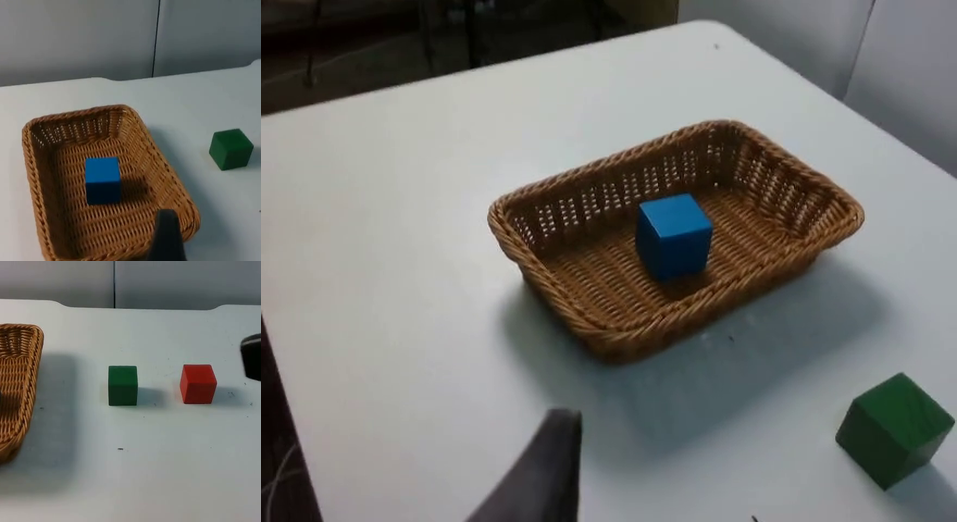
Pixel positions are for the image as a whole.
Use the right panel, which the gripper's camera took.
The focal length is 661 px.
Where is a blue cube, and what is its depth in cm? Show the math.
Location: (673, 235)
Edges: (666, 198), (683, 275)
Size in the image = sqrt((683 - 666)^2 + (275 - 198)^2) = 79 px
Actual size: about 7.1 cm
Distance from the camera = focal length * actual size / size in the image = 661 * 7.1 / 79 = 59.4 cm
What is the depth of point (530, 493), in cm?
8.4
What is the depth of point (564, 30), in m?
2.575
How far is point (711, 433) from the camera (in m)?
0.501
